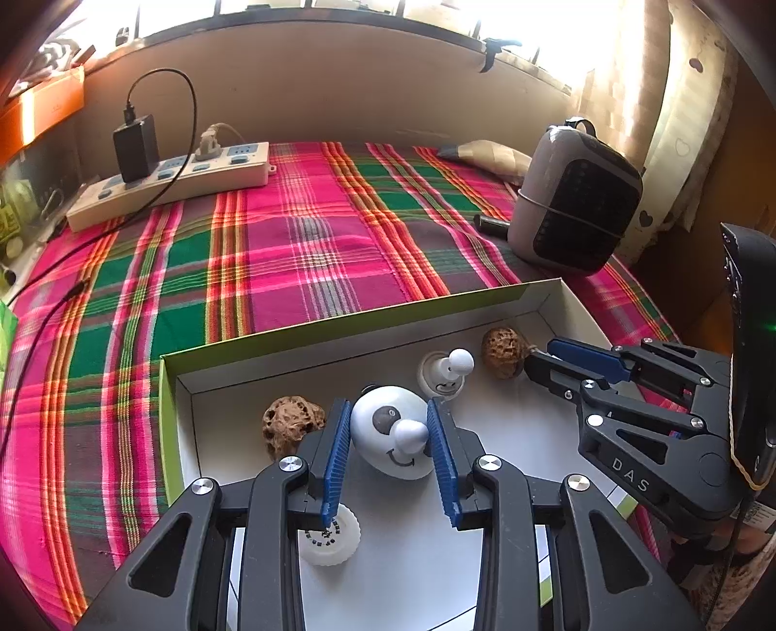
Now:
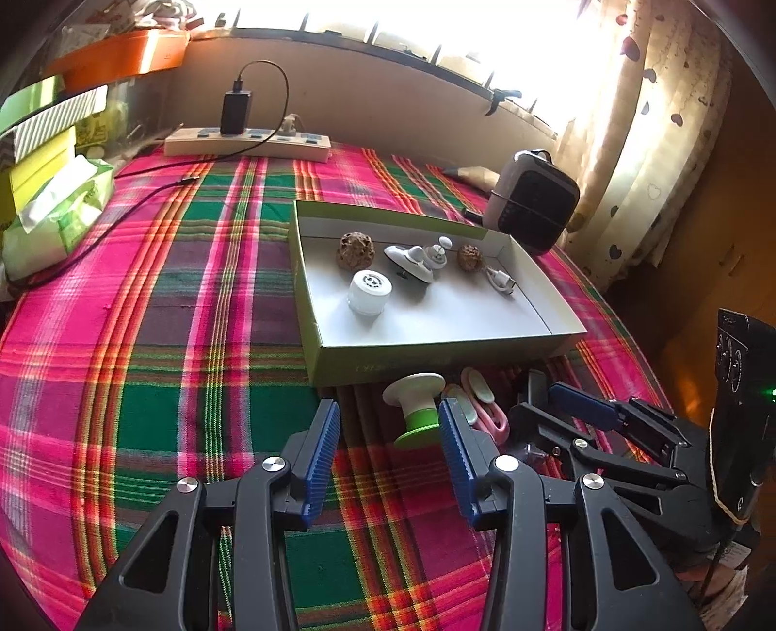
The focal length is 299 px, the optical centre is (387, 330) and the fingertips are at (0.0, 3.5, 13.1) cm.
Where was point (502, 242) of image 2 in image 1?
[547, 291]
